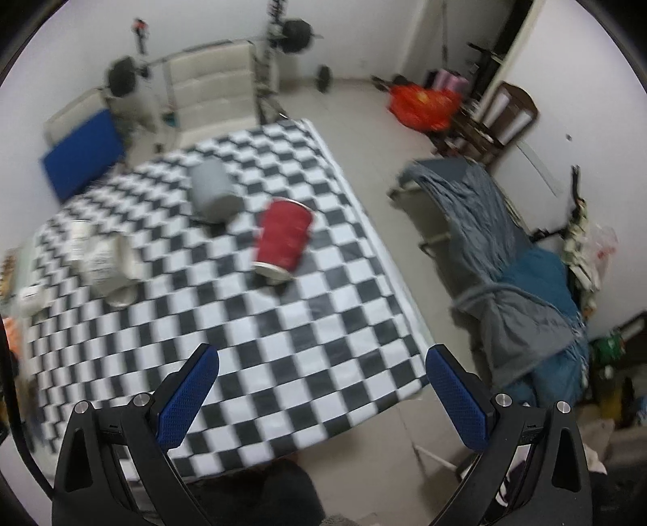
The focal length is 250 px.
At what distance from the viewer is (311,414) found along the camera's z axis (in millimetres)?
337

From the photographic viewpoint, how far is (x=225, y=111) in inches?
37.69

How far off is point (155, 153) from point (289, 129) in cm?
153.6

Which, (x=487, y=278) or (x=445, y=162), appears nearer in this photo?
(x=487, y=278)

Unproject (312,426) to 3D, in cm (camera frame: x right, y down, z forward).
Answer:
(-1.4, 23.0, 32.9)

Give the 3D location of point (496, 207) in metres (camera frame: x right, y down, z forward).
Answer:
(1.129, -0.429, 1.289)

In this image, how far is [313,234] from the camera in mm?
457

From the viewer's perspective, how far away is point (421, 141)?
1859mm

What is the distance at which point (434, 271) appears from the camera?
4.403ft

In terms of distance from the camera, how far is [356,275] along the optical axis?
0.44m

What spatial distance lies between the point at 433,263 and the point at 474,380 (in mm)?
1418

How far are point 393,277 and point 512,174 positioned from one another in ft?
6.34

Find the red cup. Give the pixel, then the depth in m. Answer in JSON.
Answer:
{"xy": [284, 237], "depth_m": 0.370}

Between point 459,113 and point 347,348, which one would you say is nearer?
point 347,348

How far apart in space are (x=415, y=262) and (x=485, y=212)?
0.59m

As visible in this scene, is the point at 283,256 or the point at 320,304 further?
the point at 320,304

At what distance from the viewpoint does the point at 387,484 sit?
848mm

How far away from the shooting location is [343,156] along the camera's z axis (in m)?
1.61
